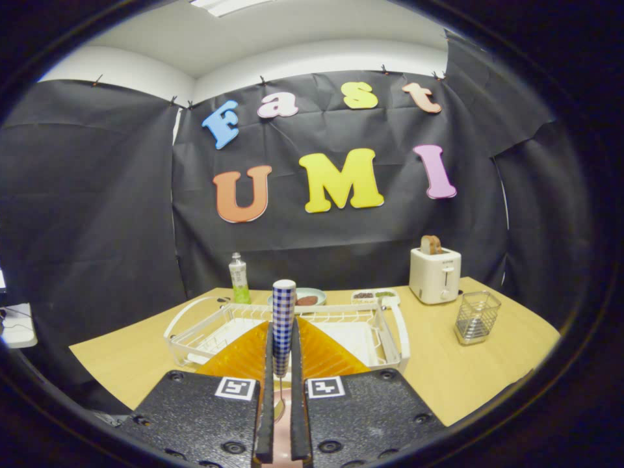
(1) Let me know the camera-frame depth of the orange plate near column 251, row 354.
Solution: 9 cm
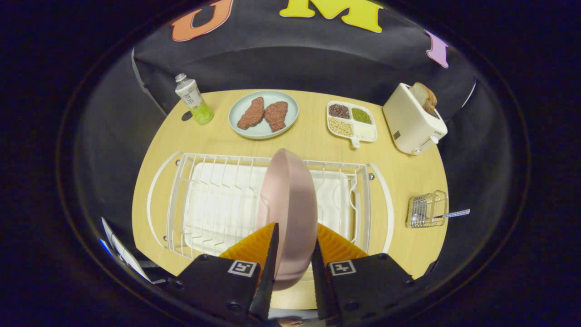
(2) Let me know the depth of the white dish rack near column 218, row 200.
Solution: 31 cm
